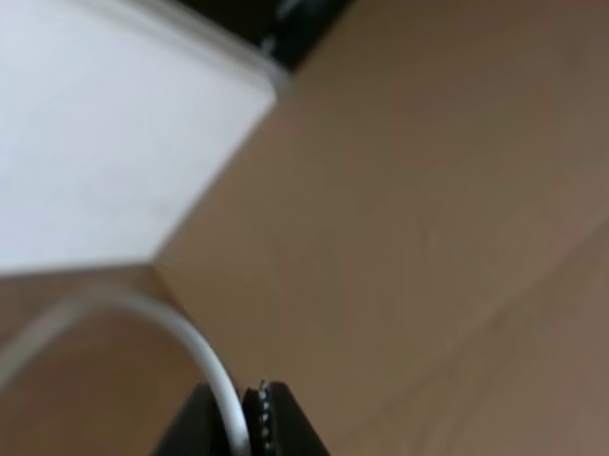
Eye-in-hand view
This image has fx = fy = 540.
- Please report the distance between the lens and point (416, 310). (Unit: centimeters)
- Somewhere near 69.7 cm.
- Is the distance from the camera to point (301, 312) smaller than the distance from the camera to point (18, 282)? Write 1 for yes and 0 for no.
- 0
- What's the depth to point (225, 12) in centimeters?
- It's about 66.1 cm away.
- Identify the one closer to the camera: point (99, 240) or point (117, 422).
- point (117, 422)
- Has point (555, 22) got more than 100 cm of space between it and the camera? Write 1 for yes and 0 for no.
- 0
